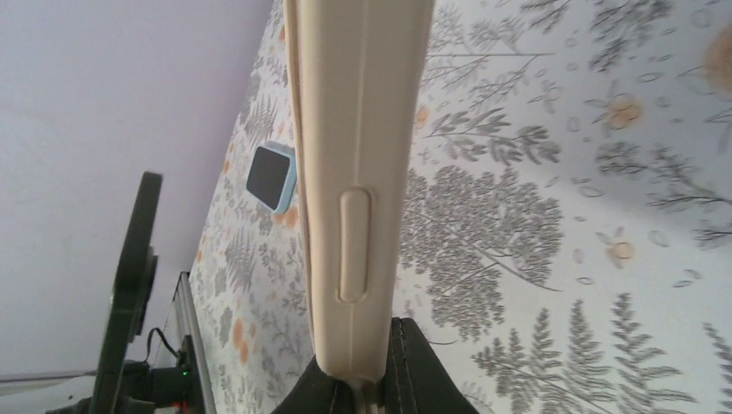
Q: the depth at the spot at pixel (18, 213)? No need to be exact.
A: approx. 674 mm
Q: Could you check which is nearer to the camera, the spot at pixel (611, 290) or the case at (359, 155)?
A: the case at (359, 155)
Q: Out of the black phone at (269, 177) and the spot at pixel (604, 172), which one is the farther away?
A: the black phone at (269, 177)
Q: Distance of the spot at pixel (24, 287) from the lens? No need to be exact.
A: approx. 726 mm
Q: The spot at pixel (497, 293) is how far from the camera? No need to be exact.
A: approx. 212 mm
Q: Hey, which is nearer the camera, the spot at pixel (616, 184) or the spot at pixel (379, 379)?
A: the spot at pixel (379, 379)
